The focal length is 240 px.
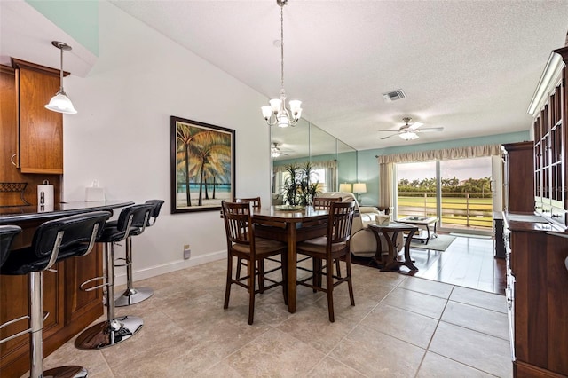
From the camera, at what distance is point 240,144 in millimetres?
4141

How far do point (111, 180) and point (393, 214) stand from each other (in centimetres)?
733

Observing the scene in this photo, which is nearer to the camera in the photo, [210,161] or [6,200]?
[6,200]

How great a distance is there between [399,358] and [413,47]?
318cm

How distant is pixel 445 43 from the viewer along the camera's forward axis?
277 centimetres

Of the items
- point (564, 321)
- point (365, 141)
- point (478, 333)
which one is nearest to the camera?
point (564, 321)

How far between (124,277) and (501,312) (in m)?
3.88

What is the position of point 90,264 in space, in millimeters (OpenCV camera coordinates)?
(-1656, 648, 2057)

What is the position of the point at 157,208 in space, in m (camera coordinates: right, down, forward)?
(-1.35, 0.21, 2.56)

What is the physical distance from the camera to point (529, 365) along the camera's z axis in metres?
1.38

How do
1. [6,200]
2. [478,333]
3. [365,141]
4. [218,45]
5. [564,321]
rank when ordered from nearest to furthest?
[564,321], [478,333], [6,200], [218,45], [365,141]

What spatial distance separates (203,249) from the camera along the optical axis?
365cm

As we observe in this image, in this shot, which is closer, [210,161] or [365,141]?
[210,161]

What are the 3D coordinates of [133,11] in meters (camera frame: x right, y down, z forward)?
(-1.76, -2.08, 2.82)

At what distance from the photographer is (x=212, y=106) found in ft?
12.3

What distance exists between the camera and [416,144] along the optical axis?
718 cm

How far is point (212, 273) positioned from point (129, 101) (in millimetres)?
2377

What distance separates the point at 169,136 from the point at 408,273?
3.68 metres

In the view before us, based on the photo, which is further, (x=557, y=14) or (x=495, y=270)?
(x=495, y=270)

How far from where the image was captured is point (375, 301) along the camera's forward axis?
2414 mm

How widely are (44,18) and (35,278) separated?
6.04 ft

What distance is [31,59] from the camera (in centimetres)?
220

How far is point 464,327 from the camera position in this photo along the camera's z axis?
1944 millimetres
